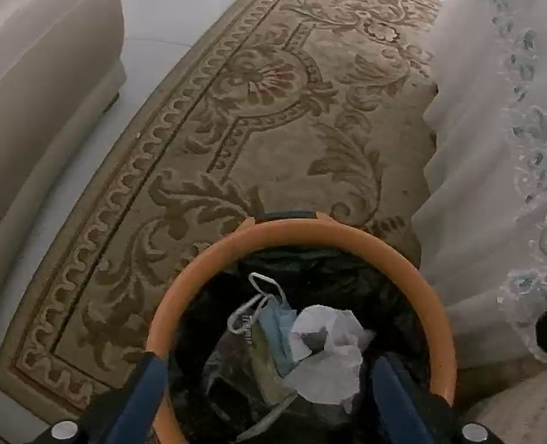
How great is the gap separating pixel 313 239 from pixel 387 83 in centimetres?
61.3

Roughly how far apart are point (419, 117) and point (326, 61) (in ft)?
0.811

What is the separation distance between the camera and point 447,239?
1.369 ft

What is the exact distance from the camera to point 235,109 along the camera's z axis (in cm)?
69.8

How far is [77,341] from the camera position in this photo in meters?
0.483

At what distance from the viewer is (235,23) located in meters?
0.846

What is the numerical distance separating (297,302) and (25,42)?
0.469 meters

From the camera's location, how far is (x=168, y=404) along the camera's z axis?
245 mm

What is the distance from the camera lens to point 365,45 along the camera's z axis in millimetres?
831

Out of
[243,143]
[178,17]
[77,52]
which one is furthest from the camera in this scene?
[178,17]

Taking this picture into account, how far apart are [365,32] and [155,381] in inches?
38.88

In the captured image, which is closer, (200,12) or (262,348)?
(262,348)

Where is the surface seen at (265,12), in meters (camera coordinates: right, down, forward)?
(-0.016, -0.577, 0.878)

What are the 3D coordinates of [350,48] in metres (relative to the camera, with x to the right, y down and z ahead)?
(0.190, -0.436, 0.820)

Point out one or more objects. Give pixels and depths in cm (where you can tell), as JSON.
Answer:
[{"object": "blue mask", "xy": [281, 329], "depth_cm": 30.5}, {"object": "crumpled white bag", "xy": [329, 355], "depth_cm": 28.0}, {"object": "patterned rug", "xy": [261, 113], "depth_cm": 69.7}, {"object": "lace cloth", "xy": [525, 143]}]

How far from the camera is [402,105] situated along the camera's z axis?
739 millimetres

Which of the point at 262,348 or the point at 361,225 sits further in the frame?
the point at 361,225

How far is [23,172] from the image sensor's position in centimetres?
46.4
